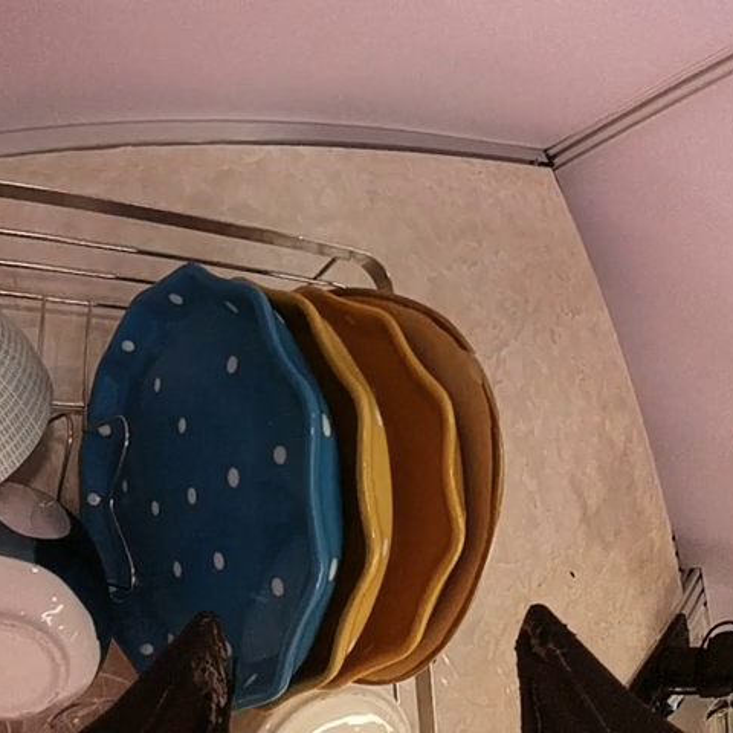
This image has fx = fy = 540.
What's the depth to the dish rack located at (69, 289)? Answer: 31.0 cm.
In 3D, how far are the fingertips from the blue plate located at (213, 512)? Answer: 13.3 cm.
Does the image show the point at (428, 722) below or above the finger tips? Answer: Below.
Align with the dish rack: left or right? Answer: Left.
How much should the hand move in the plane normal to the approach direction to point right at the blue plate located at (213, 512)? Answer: Left 6.3 cm and down 5.9 cm.
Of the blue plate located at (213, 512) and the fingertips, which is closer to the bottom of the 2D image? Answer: The fingertips.
